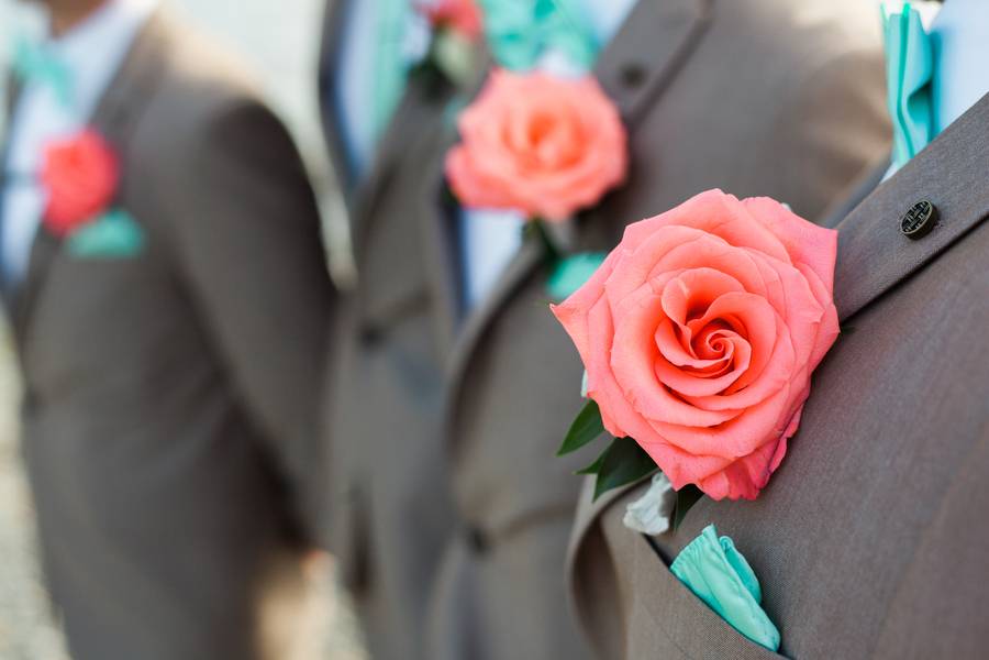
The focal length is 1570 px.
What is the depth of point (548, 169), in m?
1.320
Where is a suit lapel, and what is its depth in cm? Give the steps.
Position in the image: (114, 133)
Opposite edges: (18, 333), (165, 17)
Span in the image = √((165 - 18)² + (333 - 17)²) = 349 px
Real span ≈ 41.0 cm
Distance from the camera = focal length × real span / span in the image = 1570 × 41.0 / 349 = 184.4 cm
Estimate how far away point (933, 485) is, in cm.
94.8
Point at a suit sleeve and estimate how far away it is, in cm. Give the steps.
Position in the image: (258, 282)
Opposite edges: (225, 107), (311, 532)
Span in the image = √((311 - 225)² + (532 - 107)²) = 434 px
Real span ≈ 50.3 cm
Distance from the camera = focal length × real span / span in the image = 1570 × 50.3 / 434 = 182.0 cm
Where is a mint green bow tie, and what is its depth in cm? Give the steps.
Position in the image: (42, 68)
Opposite edges: (14, 43), (71, 95)
Span in the image = √((71 - 14)² + (95 - 43)²) = 77 px
Real span ≈ 9.3 cm
Distance from the camera = focal length × real span / span in the image = 1570 × 9.3 / 77 = 189.6 cm
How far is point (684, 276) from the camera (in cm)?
100.3
